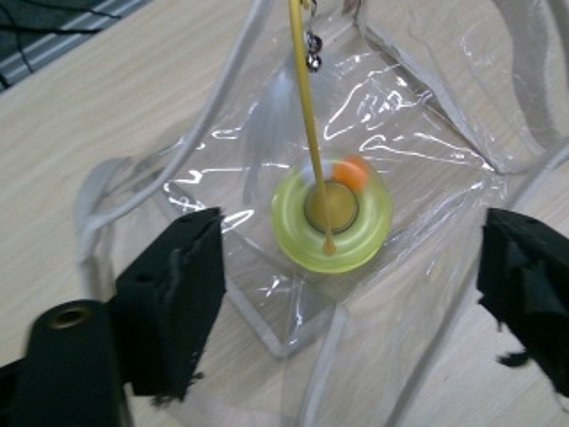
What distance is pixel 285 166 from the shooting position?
0.331m

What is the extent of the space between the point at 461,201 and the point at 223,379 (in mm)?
240

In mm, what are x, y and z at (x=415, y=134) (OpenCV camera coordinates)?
(114, -69, 326)

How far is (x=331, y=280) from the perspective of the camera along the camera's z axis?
12.19 inches

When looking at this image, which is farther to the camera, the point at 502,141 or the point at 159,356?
the point at 502,141

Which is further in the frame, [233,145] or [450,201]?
[233,145]

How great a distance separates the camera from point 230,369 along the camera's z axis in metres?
0.303

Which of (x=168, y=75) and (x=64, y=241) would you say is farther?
(x=168, y=75)

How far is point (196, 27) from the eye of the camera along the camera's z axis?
1.192ft

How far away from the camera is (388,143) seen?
32.8 cm

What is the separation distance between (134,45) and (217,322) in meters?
0.260

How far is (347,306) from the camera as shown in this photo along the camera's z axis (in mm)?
305

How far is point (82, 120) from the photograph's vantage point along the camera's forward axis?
1.157 ft

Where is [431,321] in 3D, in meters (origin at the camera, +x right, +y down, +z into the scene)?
(0.117, 0.086, 0.299)

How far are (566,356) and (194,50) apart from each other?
1.200ft

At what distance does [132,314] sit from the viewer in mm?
70

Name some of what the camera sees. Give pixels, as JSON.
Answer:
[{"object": "yellow-green ring", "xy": [331, 216]}, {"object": "thin yellow wand", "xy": [310, 107]}]

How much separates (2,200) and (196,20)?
22.8cm
